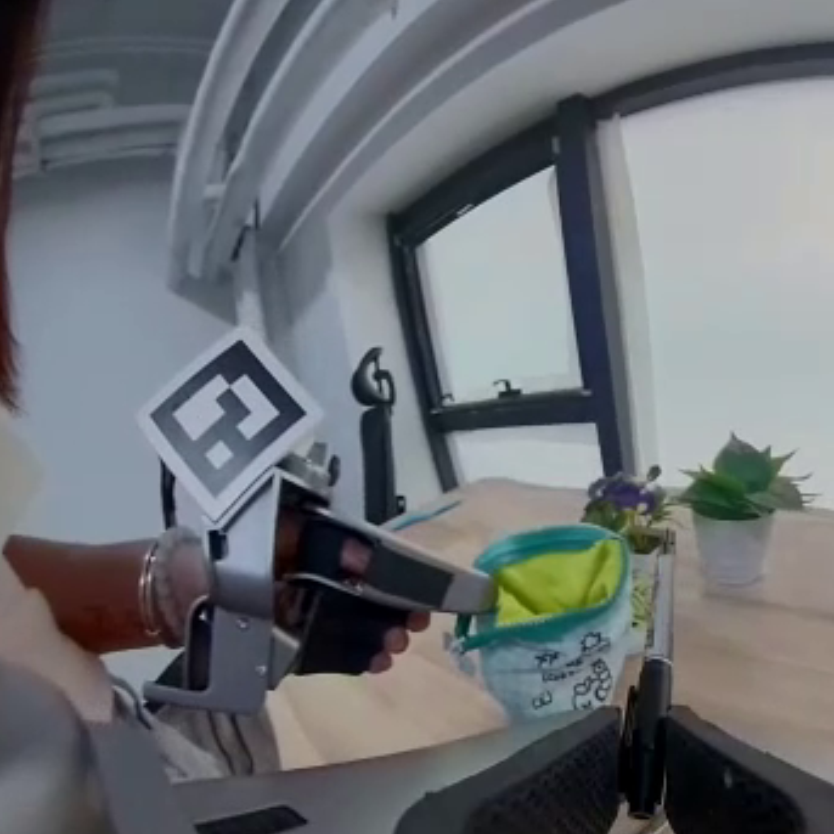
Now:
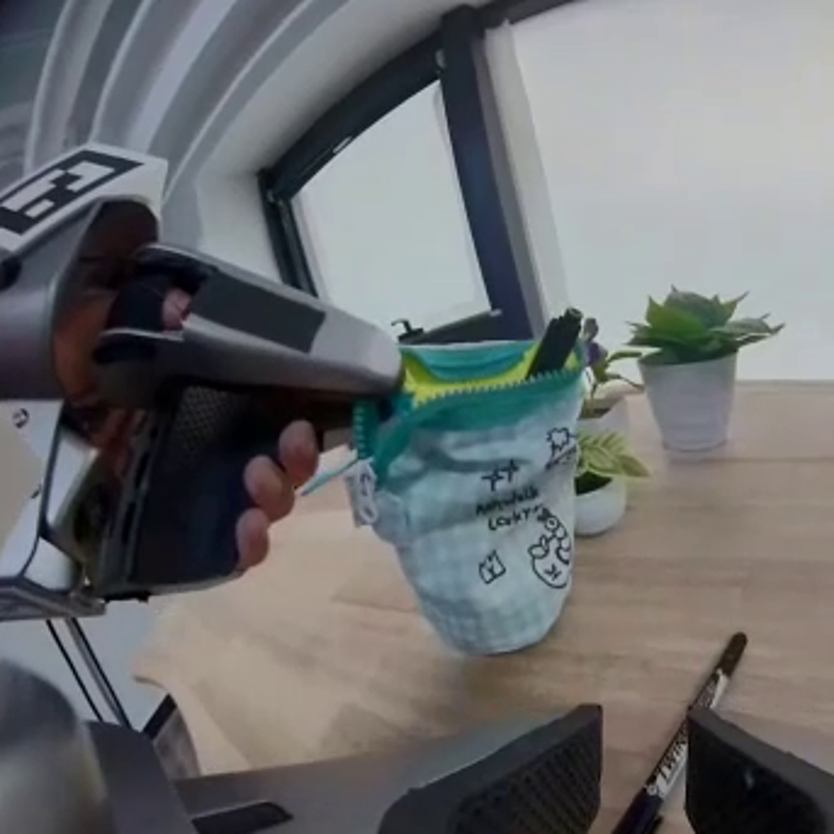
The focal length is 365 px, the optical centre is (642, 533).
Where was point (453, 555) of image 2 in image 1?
[515, 687]
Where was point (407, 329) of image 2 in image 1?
[507, 388]
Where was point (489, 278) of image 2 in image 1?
[585, 361]
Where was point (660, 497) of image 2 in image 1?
[690, 630]
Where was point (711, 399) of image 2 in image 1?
[747, 549]
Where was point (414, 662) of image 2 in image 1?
[474, 730]
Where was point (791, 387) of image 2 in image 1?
out of view
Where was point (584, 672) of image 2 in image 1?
hidden
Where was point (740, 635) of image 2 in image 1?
hidden
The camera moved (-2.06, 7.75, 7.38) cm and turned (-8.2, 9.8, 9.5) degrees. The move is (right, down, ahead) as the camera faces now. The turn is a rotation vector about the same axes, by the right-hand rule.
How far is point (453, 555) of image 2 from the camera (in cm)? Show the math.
Same point in image 1: (515, 687)
Lens distortion: too large to triangulate
Estimated depth ~ 16.1 cm
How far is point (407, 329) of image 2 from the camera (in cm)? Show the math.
Same point in image 1: (507, 388)
Lens distortion: too large to triangulate
Estimated depth ~ 98.4 cm
